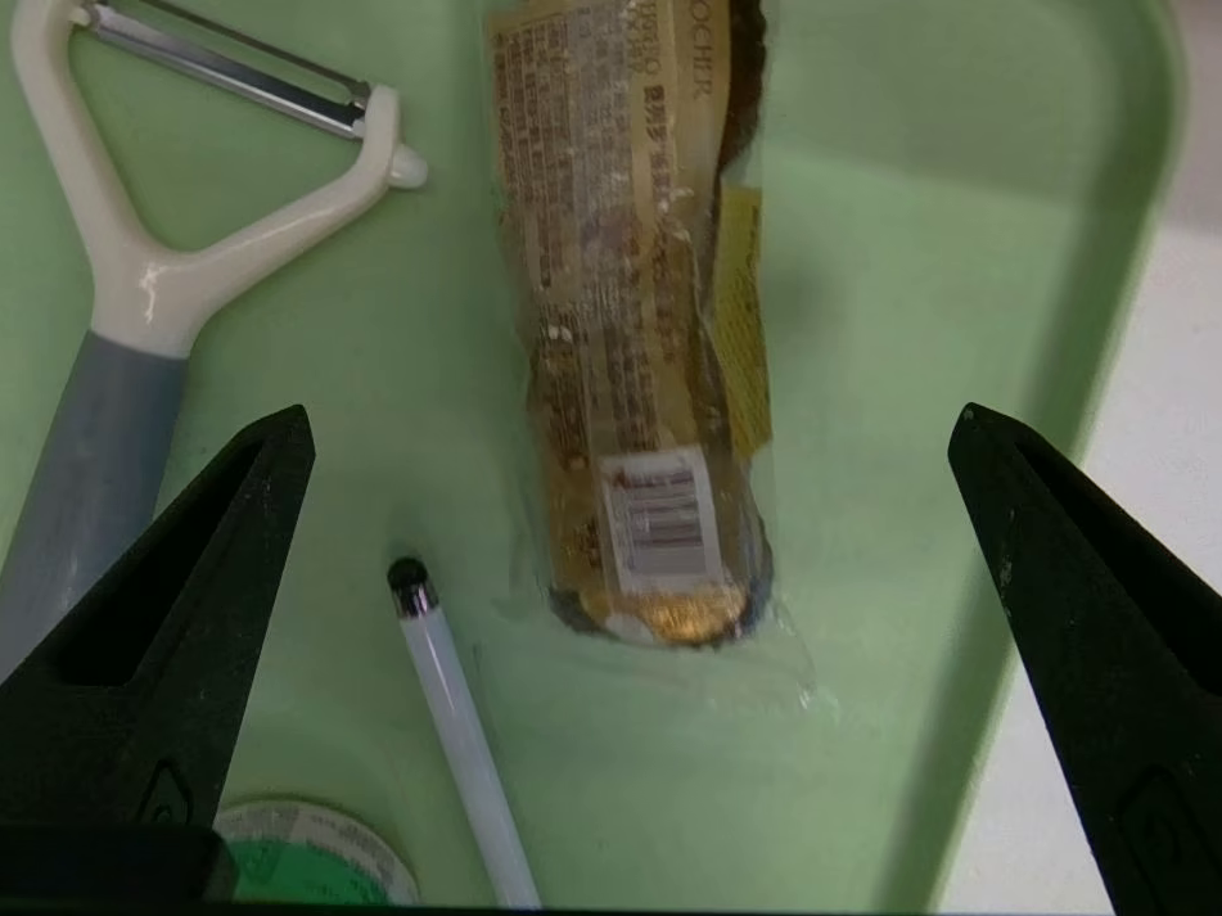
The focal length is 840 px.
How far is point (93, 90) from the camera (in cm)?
15.1
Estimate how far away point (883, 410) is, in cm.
17.0
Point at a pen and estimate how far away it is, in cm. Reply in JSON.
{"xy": [460, 744], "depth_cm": 18.0}
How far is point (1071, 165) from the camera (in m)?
0.159
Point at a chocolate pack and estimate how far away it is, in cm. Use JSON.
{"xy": [628, 320], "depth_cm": 12.9}
